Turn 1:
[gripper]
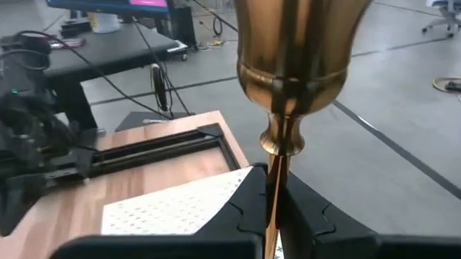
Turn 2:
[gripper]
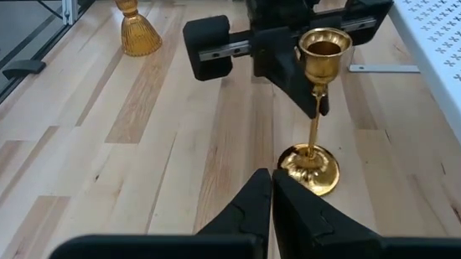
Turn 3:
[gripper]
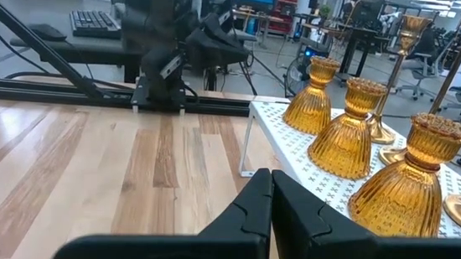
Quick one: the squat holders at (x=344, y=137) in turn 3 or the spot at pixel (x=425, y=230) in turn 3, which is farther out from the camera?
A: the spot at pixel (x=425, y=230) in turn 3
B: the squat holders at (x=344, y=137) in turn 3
B
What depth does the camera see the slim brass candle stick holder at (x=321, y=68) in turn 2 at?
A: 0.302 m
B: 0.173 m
B
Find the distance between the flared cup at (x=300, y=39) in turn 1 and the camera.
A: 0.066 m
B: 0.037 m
A
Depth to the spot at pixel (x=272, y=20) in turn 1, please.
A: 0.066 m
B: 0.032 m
A
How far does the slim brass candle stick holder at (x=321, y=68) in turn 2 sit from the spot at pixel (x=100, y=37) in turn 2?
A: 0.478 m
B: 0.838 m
A
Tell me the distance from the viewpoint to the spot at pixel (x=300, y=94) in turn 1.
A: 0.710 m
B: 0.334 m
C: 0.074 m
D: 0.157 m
C
